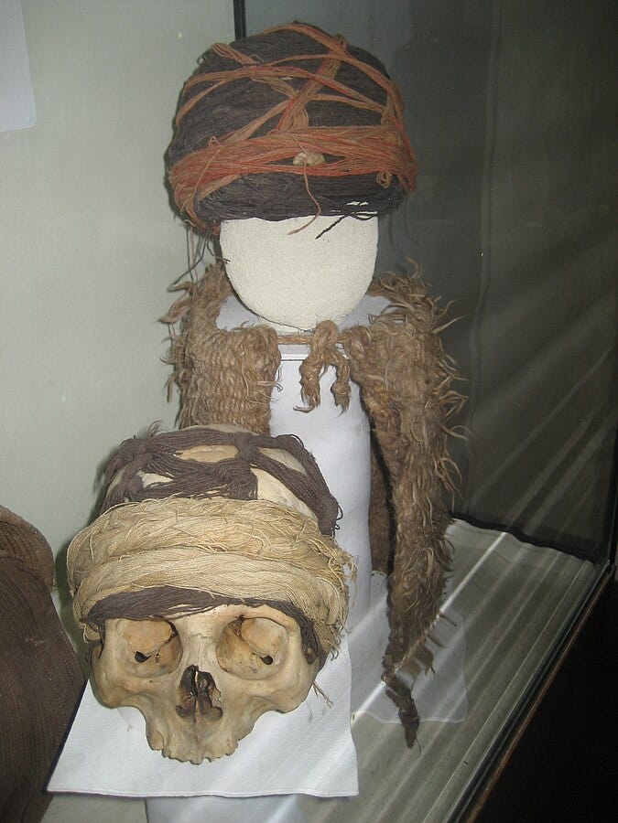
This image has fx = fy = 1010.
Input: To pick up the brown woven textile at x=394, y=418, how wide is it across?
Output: roughly 23.9 centimeters
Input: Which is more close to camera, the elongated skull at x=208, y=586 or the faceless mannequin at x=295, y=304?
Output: The nearer one is the elongated skull.
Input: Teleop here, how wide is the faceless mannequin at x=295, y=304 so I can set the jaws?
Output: 13.0 centimeters
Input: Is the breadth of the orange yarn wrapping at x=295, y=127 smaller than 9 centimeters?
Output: No
